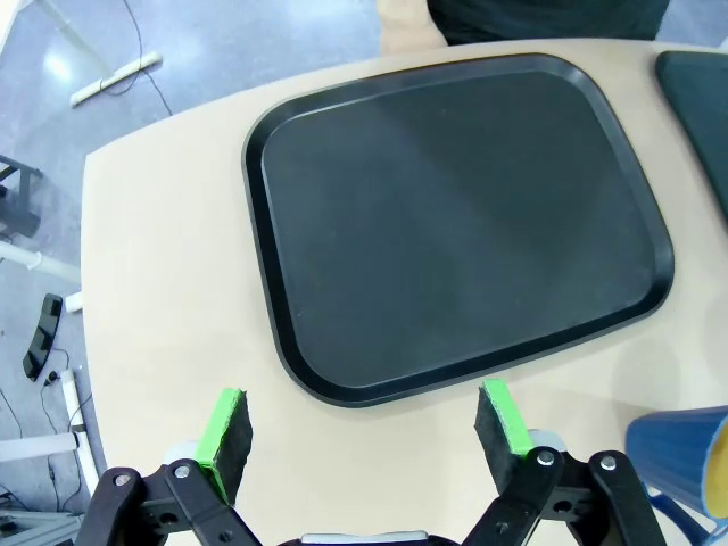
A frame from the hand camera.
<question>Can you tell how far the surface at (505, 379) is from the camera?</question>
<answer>0.292 meters</answer>
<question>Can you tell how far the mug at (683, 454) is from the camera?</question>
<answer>0.189 meters</answer>
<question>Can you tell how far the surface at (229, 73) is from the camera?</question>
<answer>1.434 meters</answer>
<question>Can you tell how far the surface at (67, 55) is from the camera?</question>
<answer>1.601 meters</answer>
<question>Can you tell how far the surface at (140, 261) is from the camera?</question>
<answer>0.330 meters</answer>
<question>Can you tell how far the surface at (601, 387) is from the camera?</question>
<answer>0.285 meters</answer>
